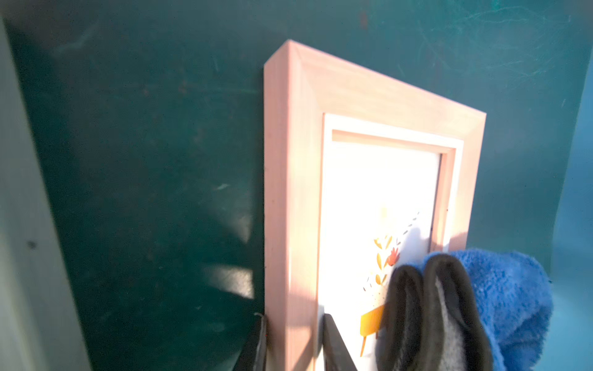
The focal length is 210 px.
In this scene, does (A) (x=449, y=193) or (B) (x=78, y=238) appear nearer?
(B) (x=78, y=238)

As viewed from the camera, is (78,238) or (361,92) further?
(361,92)

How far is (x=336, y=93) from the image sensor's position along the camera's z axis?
75mm

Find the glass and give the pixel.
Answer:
[369,193]

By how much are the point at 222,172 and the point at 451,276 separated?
0.125m

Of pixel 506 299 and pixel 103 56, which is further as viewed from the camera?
pixel 506 299

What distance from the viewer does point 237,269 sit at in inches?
3.35

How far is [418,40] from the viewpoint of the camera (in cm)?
11.4

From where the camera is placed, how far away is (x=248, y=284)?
89 mm

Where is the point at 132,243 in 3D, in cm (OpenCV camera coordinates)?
(-5.2, 1.6, 6.7)

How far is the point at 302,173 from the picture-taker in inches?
2.78

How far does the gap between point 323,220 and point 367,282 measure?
5.8 cm

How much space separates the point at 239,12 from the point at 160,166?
0.183ft

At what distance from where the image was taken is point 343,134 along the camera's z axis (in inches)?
3.26

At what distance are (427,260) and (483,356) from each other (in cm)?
4.2

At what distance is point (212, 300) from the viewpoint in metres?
0.082

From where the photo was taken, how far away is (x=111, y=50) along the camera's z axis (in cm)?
5.8

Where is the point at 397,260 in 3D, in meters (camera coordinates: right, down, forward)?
(0.062, 0.039, 0.124)
